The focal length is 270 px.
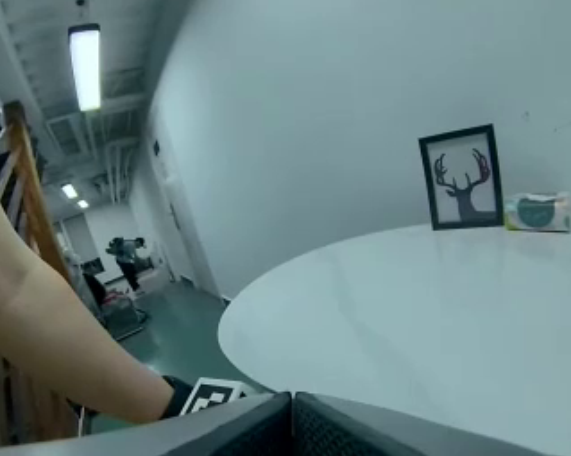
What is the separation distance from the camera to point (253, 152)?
1341mm

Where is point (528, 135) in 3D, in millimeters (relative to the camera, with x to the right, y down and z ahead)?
(500, -211, 442)

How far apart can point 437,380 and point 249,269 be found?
171.7cm

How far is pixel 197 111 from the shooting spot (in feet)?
5.701

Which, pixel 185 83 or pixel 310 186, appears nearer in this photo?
pixel 310 186

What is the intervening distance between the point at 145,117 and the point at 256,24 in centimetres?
249.7

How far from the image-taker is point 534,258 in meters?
0.306

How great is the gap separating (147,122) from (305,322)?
3.354 meters

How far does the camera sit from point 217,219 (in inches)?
80.14

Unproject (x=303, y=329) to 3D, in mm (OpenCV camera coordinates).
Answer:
(22, 129, 327)

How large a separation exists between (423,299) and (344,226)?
2.243ft

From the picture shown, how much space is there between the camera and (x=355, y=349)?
0.840ft

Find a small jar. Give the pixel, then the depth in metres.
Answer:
[541,211], 0.369 metres

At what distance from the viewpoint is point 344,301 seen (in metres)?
0.374

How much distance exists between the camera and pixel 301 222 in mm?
1191

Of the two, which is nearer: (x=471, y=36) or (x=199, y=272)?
(x=471, y=36)

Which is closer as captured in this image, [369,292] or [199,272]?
[369,292]

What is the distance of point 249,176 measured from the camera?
1.446 m
